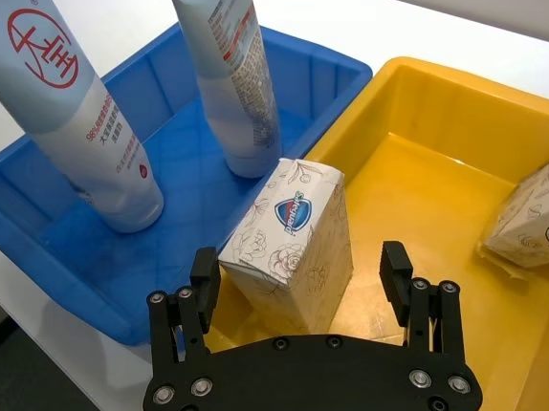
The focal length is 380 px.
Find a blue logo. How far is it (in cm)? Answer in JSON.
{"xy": [294, 212], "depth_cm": 16.2}
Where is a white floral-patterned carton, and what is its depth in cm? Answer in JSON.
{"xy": [287, 255], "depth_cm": 14.2}
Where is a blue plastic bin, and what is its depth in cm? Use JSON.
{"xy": [99, 272], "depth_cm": 27.4}
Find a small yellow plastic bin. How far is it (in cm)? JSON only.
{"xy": [435, 142], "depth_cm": 29.2}
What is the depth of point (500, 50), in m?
0.362
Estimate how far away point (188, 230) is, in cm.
28.7
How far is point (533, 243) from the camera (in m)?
0.217
